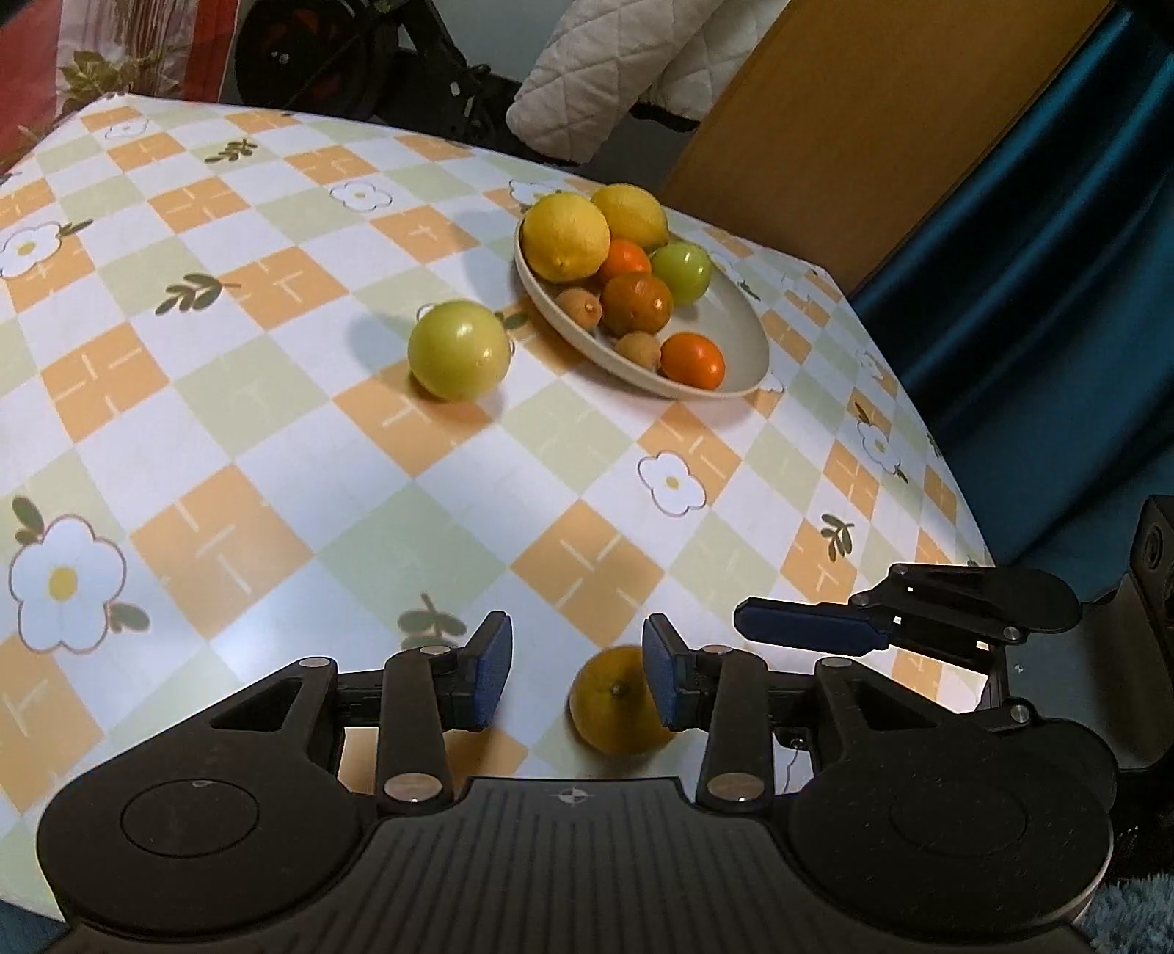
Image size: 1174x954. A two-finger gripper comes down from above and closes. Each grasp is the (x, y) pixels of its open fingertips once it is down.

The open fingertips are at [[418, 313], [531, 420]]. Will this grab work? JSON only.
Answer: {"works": true}

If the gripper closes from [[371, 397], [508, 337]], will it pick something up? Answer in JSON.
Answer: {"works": true}

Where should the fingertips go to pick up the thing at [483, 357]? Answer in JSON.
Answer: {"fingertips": [[385, 346], [520, 397]]}

